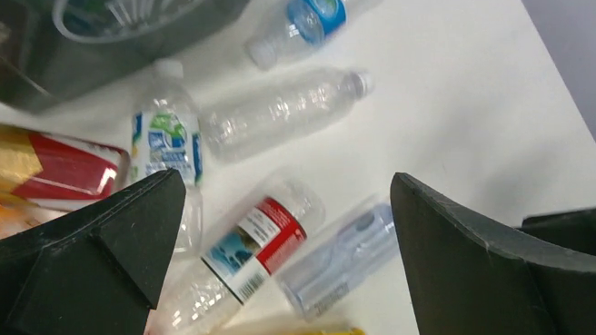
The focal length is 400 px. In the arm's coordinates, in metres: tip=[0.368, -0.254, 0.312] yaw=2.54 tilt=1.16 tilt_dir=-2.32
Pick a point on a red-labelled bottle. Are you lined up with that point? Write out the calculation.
Red-labelled bottle: at (4, 162)
Where the gripper would land if lowered straight down: (206, 212)
Offset right in the image ≈ -0.170 m
Offset up in the image ≈ 0.032 m
Image right, in the arm's axes = (cos(yaw), sin(yaw)) = (cos(2.54), sin(2.54)) = (-0.824, 0.566)
Image up, in the arm's axes = (-sin(yaw), cos(yaw)) = (-0.566, -0.824)
Move = offset right * image right + offset up * image up = -0.170 * (-0.824, 0.566) + 0.032 * (-0.566, -0.824) = (0.122, -0.123) m
New position = tip + move = (0.368, -0.254) + (0.122, -0.123) = (0.490, -0.377) m
Distance to move = sqrt(0.122^2 + (-0.123)^2) = 0.173 m
Lined up (within 0.02 m)? 0.173 >= 0.02, so no
